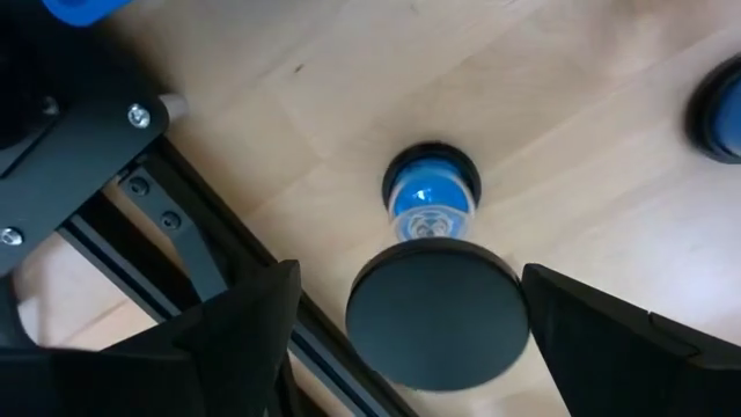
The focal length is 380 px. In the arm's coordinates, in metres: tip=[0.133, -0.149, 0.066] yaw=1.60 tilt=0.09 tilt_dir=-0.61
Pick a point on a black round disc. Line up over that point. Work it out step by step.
Black round disc: at (435, 317)
Spot straight below the gripper: (408, 277)
Error right in the image ≈ 0.006 m
Error up in the image ≈ 0.002 m
Image right, in the arm's axes = (cos(yaw), sin(yaw)) = (cos(1.60), sin(1.60)) = (-0.029, 1.000)
Image up, in the arm's axes = (-sin(yaw), cos(yaw)) = (-1.000, -0.029)
Move = error right × image right + error up × image up = 0.006 × (-0.029, 1.000) + 0.002 × (-1.000, -0.029) = (-0.002, 0.006) m
New position = tip + move = (0.133, -0.149) + (-0.002, 0.006) = (0.131, -0.143) m
Length of the move = √((-0.002)² + 0.006²) = 0.006 m
Lined up before moving (within 0.02 m)? 0.006 < 0.02, so yes
